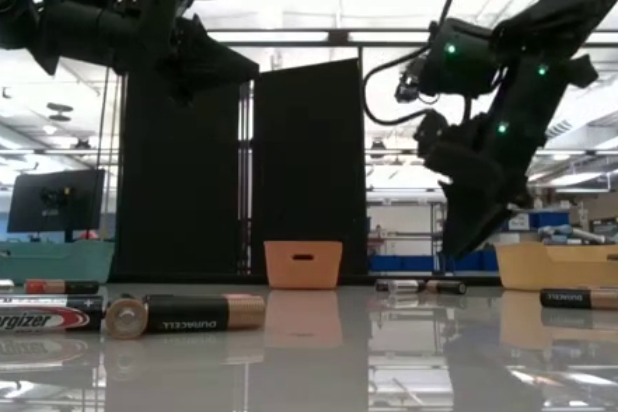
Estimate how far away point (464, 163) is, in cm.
38.3
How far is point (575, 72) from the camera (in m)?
0.416
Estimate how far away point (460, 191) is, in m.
0.422
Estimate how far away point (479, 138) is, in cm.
44.6
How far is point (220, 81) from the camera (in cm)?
47.6
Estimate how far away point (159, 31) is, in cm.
37.3
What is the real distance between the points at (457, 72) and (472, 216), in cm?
14.0
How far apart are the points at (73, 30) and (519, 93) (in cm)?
42.2
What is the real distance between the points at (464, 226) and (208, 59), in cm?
29.8
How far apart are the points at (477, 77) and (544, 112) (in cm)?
6.8
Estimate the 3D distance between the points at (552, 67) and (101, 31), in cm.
41.9
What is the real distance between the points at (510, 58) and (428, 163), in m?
0.146
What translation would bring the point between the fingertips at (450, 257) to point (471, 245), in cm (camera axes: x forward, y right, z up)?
0.5, 2.4, 1.1
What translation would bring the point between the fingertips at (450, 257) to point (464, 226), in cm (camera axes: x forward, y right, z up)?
-3.5, 0.1, 3.3
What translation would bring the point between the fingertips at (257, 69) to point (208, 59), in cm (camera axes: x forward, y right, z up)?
-2.2, -4.7, 0.3
